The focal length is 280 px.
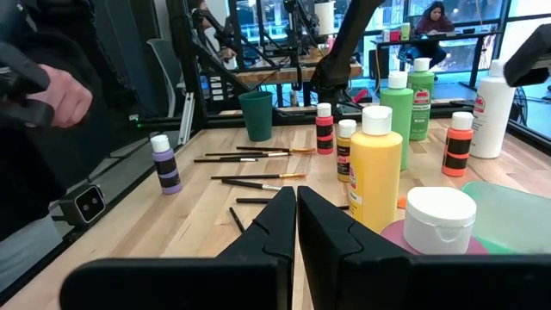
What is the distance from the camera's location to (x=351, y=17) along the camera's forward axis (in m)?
0.546

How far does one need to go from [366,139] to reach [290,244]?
220 mm

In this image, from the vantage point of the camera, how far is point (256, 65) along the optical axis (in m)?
2.028

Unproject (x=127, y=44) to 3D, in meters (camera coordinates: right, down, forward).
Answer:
(-1.443, -1.082, 2.738)

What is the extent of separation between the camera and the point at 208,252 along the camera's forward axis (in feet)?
1.128

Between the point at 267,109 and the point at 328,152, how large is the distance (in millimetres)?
177

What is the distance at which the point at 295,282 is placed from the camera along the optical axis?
0.292 metres

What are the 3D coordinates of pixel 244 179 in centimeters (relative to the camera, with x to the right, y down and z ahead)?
(-5.3, 4.5, 50.7)

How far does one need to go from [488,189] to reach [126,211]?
0.490 metres

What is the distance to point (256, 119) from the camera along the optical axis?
0.648m

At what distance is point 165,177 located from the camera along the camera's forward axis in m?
0.470

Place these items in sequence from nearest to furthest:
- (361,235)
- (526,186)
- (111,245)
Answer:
(361,235) → (111,245) → (526,186)

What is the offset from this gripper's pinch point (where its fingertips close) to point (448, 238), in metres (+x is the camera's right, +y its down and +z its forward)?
(0.064, 0.017, 0.009)

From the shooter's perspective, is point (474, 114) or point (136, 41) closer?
point (474, 114)

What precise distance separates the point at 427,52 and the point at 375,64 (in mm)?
665

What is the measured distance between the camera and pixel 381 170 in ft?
0.869

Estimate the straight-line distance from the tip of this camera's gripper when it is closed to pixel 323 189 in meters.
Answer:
0.353

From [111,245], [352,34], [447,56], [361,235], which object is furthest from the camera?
[447,56]

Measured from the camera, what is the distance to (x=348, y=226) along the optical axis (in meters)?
0.073

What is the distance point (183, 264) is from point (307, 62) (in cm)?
187.7

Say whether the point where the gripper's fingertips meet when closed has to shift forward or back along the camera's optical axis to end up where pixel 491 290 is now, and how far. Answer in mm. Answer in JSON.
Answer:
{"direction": "back", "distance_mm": 74}

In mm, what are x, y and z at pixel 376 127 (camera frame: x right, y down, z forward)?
(95, -25, 260)

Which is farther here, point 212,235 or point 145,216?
point 145,216

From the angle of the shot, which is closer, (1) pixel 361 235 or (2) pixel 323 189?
(1) pixel 361 235

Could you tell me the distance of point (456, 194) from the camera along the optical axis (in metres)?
0.125

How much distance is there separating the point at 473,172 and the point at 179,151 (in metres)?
0.588

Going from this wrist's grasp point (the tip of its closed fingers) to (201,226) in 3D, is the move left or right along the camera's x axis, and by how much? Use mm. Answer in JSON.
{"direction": "left", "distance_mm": 112}
